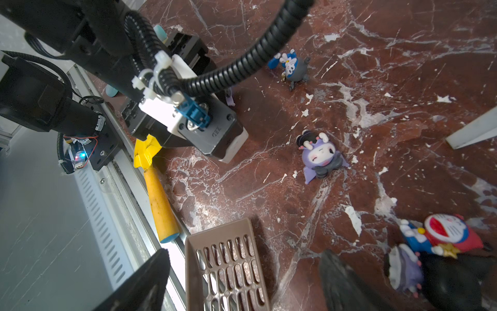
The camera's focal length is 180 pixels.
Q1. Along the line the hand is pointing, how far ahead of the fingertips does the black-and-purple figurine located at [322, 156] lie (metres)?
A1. 0.100 m.

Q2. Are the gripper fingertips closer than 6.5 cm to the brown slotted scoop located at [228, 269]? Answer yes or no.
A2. no

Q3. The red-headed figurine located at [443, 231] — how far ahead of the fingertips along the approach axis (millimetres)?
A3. About 38 mm along the axis.

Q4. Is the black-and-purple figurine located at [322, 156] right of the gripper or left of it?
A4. Easy: right.

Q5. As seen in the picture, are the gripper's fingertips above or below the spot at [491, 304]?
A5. The gripper's fingertips appear above the spot at [491, 304] in the picture.

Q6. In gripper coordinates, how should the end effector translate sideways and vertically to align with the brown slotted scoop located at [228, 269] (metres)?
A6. The sideways and vertical offset from the gripper's axis to the brown slotted scoop located at [228, 269] is 0.014 m to the left and 0.116 m down.

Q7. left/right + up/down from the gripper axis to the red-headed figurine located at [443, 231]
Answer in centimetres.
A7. Move the gripper 16.5 cm to the right and 2.7 cm down.

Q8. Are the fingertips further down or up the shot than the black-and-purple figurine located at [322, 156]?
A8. In the shot, the fingertips appear further down.

